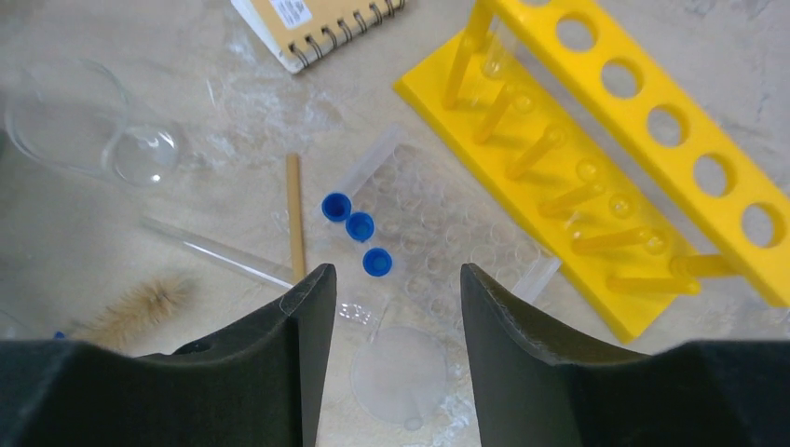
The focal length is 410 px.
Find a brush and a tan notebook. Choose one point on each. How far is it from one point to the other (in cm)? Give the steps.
Brush: pixel (149, 303), depth ~ 23.3 cm
Tan notebook: pixel (303, 28), depth ~ 27.4 cm
Offset in the image plane ~ 19.7 cm
Depth offset = 27.4 - 23.3 = 4.1 cm
Distance = sqrt(offset in the image plane**2 + depth offset**2) = sqrt(19.7**2 + 4.1**2) = 20.1 cm
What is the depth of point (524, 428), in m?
0.072
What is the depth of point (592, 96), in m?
0.194
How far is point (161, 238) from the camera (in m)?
0.262
